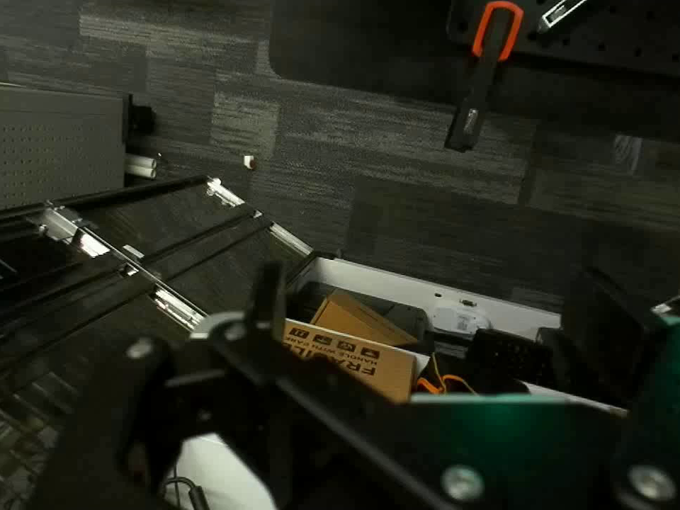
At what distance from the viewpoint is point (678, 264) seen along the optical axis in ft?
4.602

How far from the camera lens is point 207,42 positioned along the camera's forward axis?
1.492 m

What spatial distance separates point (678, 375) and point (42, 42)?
1928mm

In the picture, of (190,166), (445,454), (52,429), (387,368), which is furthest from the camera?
(190,166)

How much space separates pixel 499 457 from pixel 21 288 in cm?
81.4

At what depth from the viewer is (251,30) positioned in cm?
145.6

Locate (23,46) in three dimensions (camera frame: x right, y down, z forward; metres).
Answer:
(-1.002, -0.660, 1.624)

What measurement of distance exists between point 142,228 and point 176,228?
0.090 m

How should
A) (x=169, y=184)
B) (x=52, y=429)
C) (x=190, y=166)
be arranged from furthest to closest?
1. (x=190, y=166)
2. (x=169, y=184)
3. (x=52, y=429)

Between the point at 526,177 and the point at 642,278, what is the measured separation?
0.418 meters

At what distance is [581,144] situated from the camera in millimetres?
1373

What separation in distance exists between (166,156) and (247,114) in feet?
1.021

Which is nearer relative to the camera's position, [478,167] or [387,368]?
[387,368]

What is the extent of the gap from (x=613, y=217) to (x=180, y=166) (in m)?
1.259

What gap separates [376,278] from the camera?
143.2 centimetres

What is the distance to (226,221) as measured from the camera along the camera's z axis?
1269 mm

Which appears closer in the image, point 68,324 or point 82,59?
point 68,324

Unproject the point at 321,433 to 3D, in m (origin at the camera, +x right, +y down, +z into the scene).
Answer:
(-0.003, 0.029, 0.084)

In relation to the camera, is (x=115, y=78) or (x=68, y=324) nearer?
(x=68, y=324)

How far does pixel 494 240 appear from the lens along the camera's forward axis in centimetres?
147.6

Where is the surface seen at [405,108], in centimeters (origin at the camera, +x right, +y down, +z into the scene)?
(17.8, -40.0, 142.7)

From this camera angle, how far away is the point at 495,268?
1.495 meters

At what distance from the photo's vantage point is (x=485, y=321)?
4.477ft
